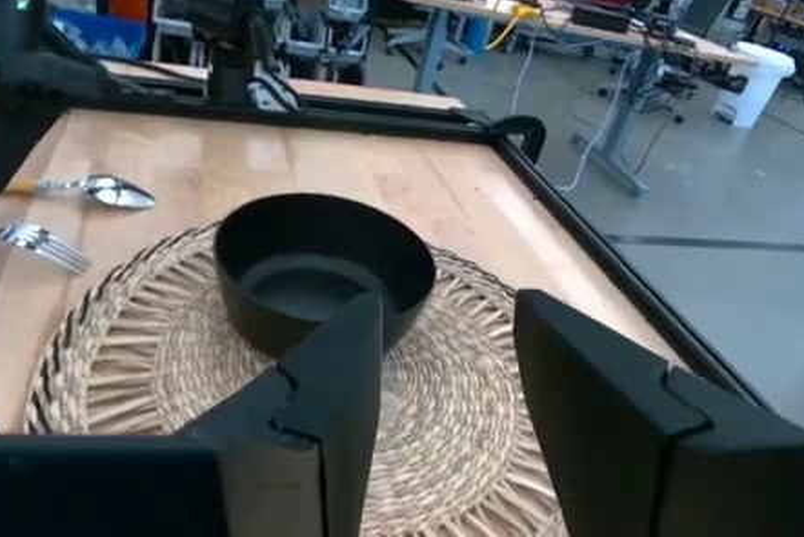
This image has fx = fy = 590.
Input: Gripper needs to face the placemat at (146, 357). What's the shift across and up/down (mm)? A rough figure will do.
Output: 170 to the left / 166 down
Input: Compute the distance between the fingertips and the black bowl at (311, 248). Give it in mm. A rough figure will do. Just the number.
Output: 397
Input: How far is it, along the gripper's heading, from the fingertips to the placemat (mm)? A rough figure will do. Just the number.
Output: 227
